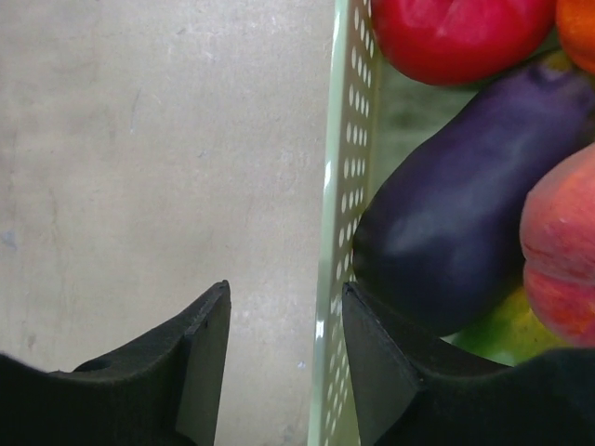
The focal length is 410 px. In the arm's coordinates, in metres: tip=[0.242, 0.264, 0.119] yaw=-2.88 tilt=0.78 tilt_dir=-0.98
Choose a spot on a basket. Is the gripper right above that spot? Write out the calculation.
Basket: pixel (394, 129)
Going straight down, the gripper lands at: (340, 256)
Error right in the picture ≈ 0.031 m
Error up in the picture ≈ 0.074 m
Picture right, in the arm's axes = (cos(yaw), sin(yaw)) = (cos(-2.88), sin(-2.88)) = (-0.966, -0.259)
Picture up, in the arm's axes = (-sin(yaw), cos(yaw)) = (0.259, -0.966)
Move = error right · picture right + error up · picture up = 0.031 · (-0.966, -0.259) + 0.074 · (0.259, -0.966) = (-0.011, -0.080) m
New position = tip + move = (0.242, 0.264) + (-0.011, -0.080) = (0.231, 0.184) m
Distance to move = √((-0.011)² + (-0.080)²) = 0.081 m
Lined up (within 0.02 m)? 0.081 ≥ 0.02, so no
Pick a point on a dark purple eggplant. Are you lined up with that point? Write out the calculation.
Dark purple eggplant: pixel (438, 259)
Going straight down, the gripper lands at: (340, 256)
Error right in the picture ≈ 0.054 m
Error up in the picture ≈ 0.011 m
Picture right, in the arm's axes = (cos(yaw), sin(yaw)) = (cos(-2.88), sin(-2.88)) = (-0.966, -0.259)
Picture up, in the arm's axes = (-sin(yaw), cos(yaw)) = (0.259, -0.966)
Move = error right · picture right + error up · picture up = 0.054 · (-0.966, -0.259) + 0.011 · (0.259, -0.966) = (-0.049, -0.025) m
New position = tip + move = (0.242, 0.264) + (-0.049, -0.025) = (0.193, 0.239) m
Distance to move = √((-0.049)² + (-0.025)²) = 0.055 m
Lined up (within 0.02 m)? 0.055 ≥ 0.02, so no
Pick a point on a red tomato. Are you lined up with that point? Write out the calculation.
Red tomato: pixel (452, 41)
Going straight down, the gripper lands at: (340, 256)
Error right in the picture ≈ 0.057 m
Error up in the picture ≈ 0.098 m
Picture right, in the arm's axes = (cos(yaw), sin(yaw)) = (cos(-2.88), sin(-2.88)) = (-0.966, -0.259)
Picture up, in the arm's axes = (-sin(yaw), cos(yaw)) = (0.259, -0.966)
Move = error right · picture right + error up · picture up = 0.057 · (-0.966, -0.259) + 0.098 · (0.259, -0.966) = (-0.030, -0.109) m
New position = tip + move = (0.242, 0.264) + (-0.030, -0.109) = (0.212, 0.155) m
Distance to move = √((-0.030)² + (-0.109)²) = 0.113 m
Lined up (within 0.02 m)? 0.113 ≥ 0.02, so no
